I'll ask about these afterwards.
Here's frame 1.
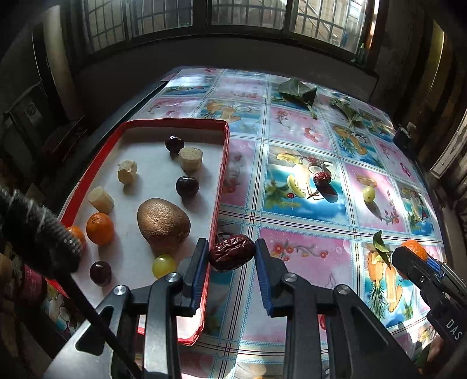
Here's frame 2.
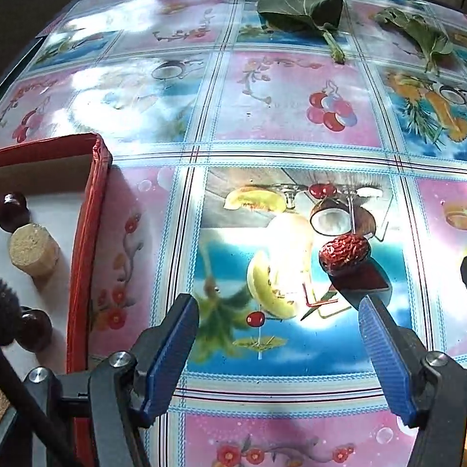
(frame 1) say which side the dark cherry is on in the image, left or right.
Left
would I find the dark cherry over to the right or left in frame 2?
Left
